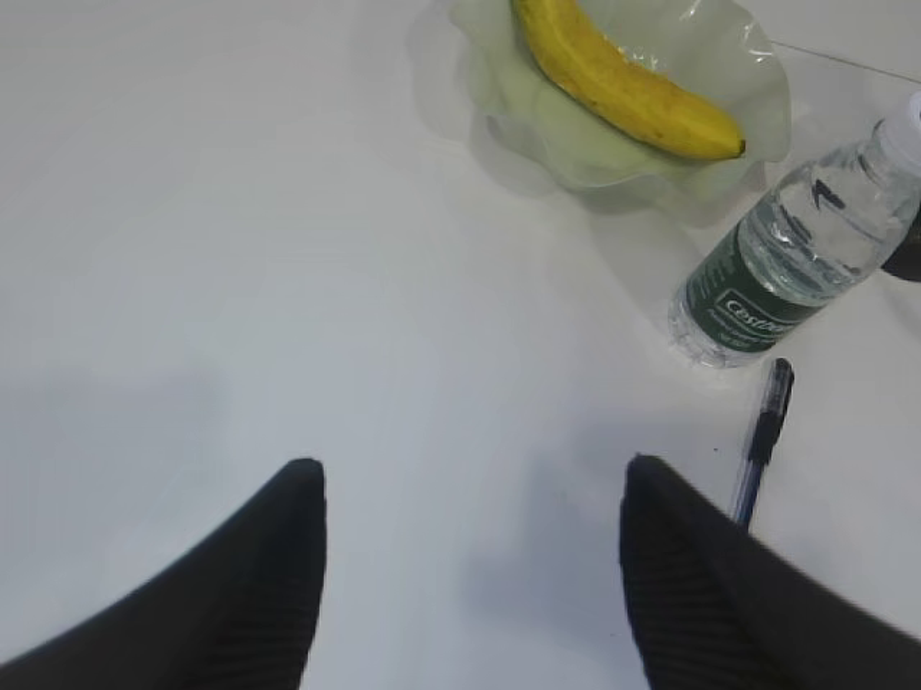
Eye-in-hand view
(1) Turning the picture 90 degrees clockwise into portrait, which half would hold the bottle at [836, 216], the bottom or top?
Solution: Bottom
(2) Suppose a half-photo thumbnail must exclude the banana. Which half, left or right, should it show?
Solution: Left
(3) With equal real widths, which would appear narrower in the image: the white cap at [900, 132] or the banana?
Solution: The banana
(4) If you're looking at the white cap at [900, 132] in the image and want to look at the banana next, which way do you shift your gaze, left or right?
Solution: Left
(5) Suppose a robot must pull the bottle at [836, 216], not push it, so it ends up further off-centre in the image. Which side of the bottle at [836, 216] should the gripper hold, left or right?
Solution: Right
